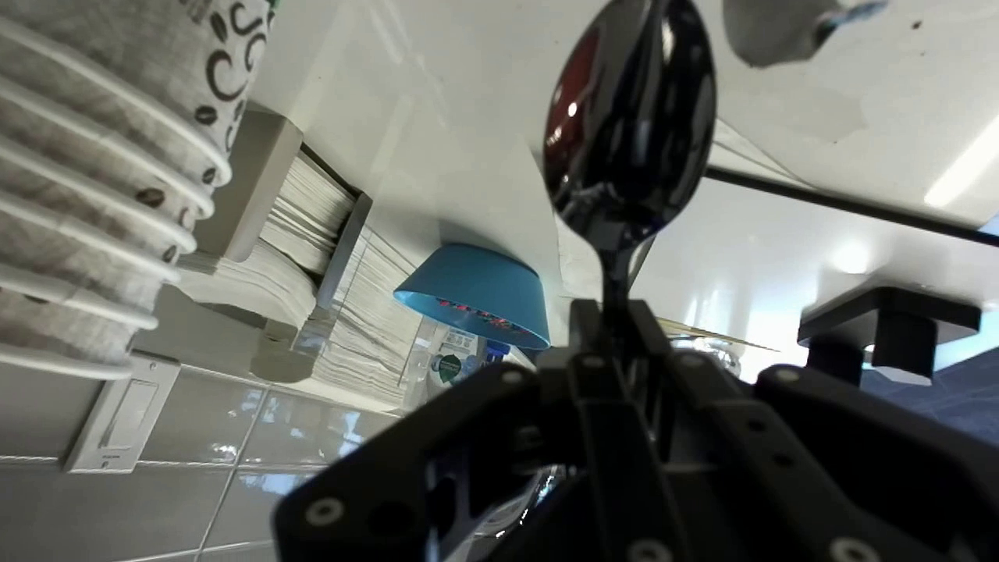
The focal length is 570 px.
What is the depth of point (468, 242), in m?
0.559
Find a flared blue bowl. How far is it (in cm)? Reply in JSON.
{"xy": [487, 282], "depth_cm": 53.7}
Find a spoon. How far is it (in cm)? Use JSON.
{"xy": [631, 117], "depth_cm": 13.9}
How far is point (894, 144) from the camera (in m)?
0.237
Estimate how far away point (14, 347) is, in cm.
12.5
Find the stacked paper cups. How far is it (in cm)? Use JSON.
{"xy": [85, 211], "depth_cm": 13.4}
